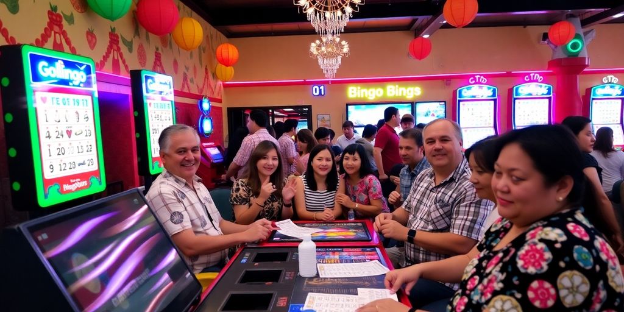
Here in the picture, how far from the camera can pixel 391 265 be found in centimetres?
171

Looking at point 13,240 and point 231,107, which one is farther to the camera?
point 231,107

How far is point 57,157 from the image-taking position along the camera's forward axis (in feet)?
6.91

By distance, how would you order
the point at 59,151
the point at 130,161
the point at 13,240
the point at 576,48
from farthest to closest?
the point at 576,48
the point at 130,161
the point at 59,151
the point at 13,240

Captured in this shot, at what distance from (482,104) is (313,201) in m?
5.66

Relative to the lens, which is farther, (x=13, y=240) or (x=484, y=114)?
(x=484, y=114)

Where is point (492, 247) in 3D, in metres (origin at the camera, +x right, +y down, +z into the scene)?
(0.54, 0.27, 1.12)

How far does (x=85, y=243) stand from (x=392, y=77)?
7.91 m

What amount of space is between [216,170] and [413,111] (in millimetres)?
4276

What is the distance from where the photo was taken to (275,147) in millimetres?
2963

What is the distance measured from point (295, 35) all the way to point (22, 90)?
23.0 ft

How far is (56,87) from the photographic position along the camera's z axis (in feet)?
6.93

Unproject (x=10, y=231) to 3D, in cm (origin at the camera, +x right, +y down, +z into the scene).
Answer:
(-68, 17, 85)

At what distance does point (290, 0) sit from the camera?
6582 mm

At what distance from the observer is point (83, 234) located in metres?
1.03

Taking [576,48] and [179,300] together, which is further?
[576,48]

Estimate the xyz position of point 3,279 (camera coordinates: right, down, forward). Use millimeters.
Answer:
(-736, 295, 895)

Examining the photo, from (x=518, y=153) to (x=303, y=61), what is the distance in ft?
25.4

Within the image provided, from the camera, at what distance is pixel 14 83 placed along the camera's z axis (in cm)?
187

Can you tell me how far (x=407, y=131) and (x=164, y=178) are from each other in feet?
6.91

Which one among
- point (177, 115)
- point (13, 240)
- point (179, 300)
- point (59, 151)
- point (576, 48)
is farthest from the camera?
point (576, 48)

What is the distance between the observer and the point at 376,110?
8.00m

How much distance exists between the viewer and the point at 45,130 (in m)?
2.02
